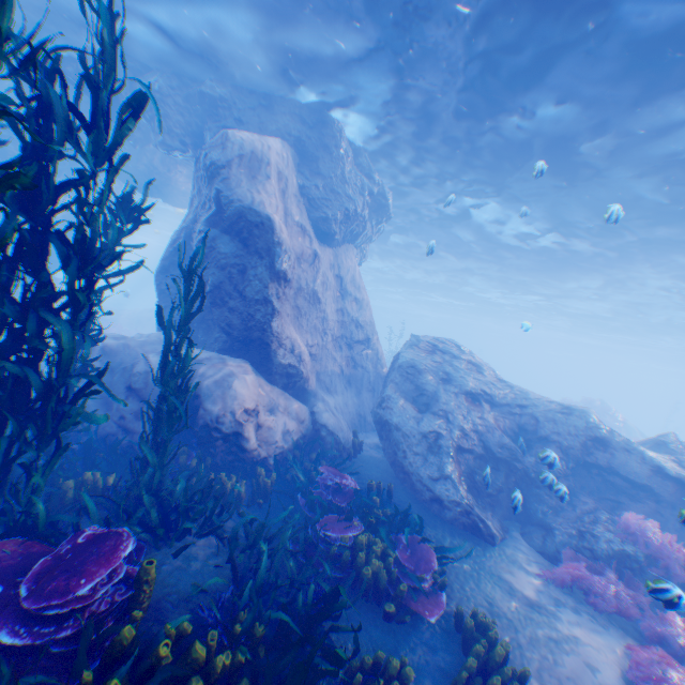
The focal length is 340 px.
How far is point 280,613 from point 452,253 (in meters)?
25.8

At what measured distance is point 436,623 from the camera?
5.63 m

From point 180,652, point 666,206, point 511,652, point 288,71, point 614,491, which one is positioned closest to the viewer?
point 180,652

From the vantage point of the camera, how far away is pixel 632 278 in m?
22.0

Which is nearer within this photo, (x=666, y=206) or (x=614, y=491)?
(x=614, y=491)

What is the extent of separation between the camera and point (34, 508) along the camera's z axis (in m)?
4.18

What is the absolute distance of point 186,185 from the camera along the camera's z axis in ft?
58.7

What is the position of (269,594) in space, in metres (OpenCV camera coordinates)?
(-1.06, 3.63, 4.94)

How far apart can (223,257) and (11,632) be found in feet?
26.4

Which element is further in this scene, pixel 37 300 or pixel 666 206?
pixel 666 206

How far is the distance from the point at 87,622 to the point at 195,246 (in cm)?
846

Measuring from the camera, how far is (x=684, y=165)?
11.1m

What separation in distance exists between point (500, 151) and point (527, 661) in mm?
14484

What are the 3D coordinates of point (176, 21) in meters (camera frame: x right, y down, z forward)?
(-5.10, -9.83, 10.50)

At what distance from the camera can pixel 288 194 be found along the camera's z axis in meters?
11.6

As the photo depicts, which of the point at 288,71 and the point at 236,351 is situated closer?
the point at 236,351

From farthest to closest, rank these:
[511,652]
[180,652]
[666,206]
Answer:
[666,206], [511,652], [180,652]

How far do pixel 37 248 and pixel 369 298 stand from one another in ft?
207

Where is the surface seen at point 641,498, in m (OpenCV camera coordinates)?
(8.19, 4.26, 9.38)

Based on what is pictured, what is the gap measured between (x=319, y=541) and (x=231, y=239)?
25.1ft

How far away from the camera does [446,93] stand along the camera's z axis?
34.8 ft

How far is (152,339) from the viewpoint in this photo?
10.7m

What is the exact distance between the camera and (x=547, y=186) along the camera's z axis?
14.2m
